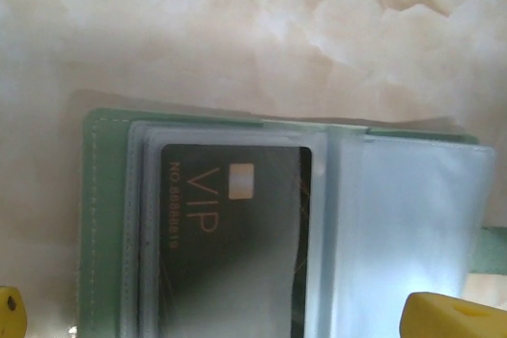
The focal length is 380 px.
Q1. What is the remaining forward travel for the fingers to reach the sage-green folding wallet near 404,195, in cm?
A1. 5.4 centimeters

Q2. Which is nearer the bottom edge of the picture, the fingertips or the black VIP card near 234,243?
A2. the fingertips

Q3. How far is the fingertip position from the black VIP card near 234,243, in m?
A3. 0.028 meters

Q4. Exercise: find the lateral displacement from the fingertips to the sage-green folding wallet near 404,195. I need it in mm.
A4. right 71 millimeters

